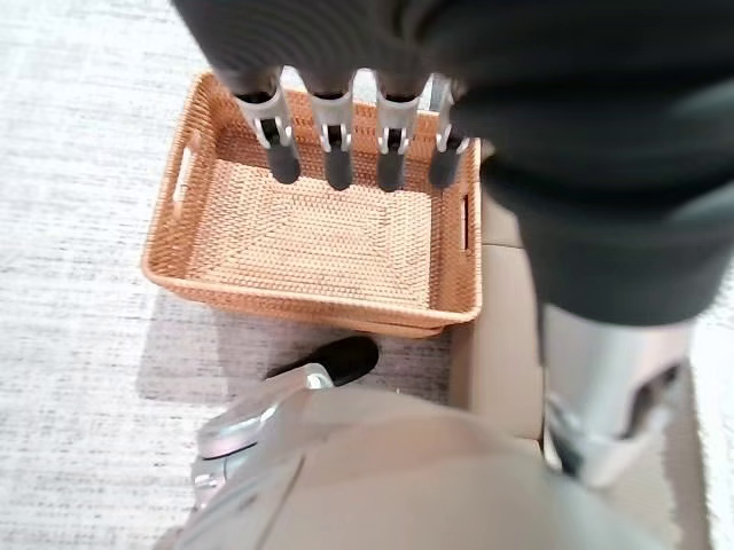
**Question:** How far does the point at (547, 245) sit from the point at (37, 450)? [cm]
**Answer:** Close to 71.7 cm.

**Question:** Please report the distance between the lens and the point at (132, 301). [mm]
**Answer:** 562 mm from the camera.

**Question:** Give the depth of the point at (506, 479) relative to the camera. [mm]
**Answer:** It's 113 mm away.

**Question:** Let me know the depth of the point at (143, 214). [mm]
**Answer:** About 591 mm from the camera.

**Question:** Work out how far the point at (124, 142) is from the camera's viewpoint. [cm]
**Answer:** About 61.3 cm from the camera.

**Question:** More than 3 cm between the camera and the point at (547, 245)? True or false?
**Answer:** True

